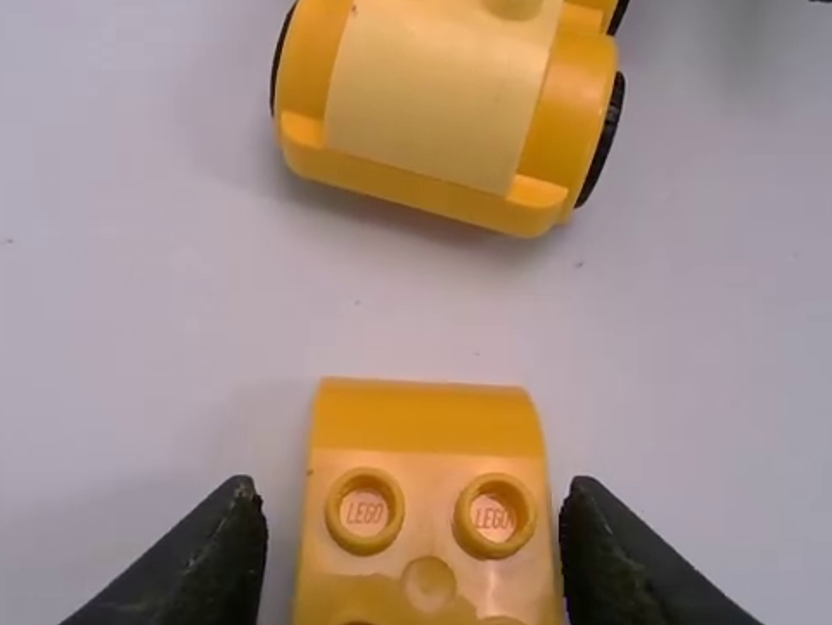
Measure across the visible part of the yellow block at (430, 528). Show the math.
Physical span ≈ 3.1 cm
Opposite edges: (305, 528), (552, 528)
Apparent span = 552 − 305 = 247 px
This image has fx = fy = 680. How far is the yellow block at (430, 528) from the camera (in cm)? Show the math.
Depth = focal length × physical span ÷ apparent span = 680 × 3.1 ÷ 247 = 8.5 cm
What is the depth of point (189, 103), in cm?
14.2
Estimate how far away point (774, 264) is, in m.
0.134
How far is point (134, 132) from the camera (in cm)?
13.7
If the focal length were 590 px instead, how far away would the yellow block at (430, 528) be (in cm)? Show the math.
Depth = focal length × physical span ÷ apparent span = 590 × 3.1 ÷ 247 = 7.4 cm
